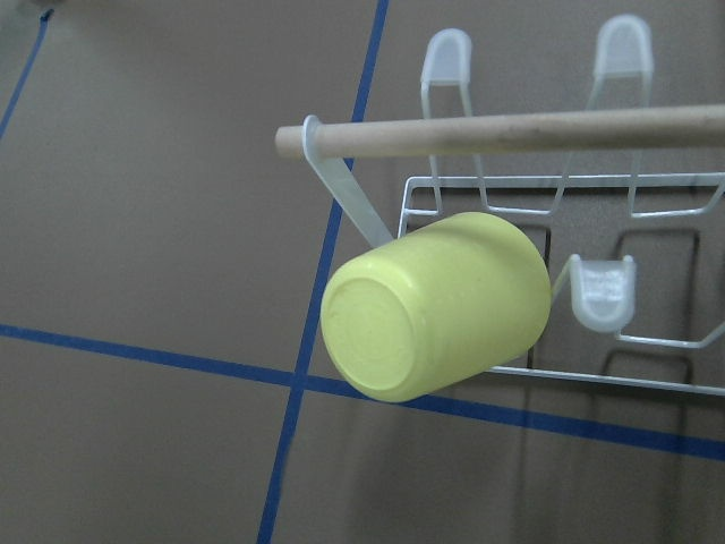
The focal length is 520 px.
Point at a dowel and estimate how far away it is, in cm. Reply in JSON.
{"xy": [683, 125], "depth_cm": 16.6}
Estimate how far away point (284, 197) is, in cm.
41.5
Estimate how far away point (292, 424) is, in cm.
35.4
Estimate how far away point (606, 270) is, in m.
0.173
